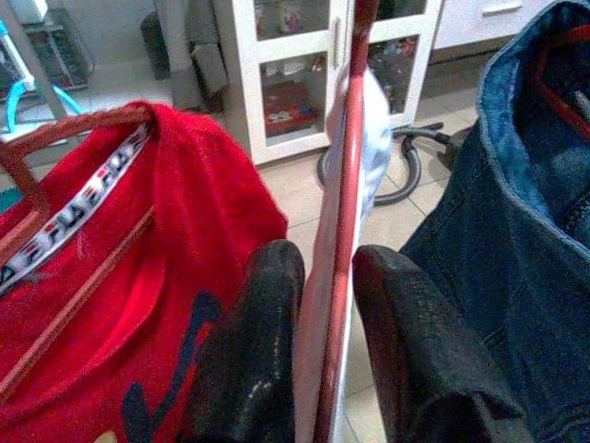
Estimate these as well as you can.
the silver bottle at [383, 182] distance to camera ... can't see any silver bottle
estimated depth of the point at [293, 148] ... 122 cm
viewer distance to the point at [202, 142] ... 25 cm
can see the red shirt ... 1
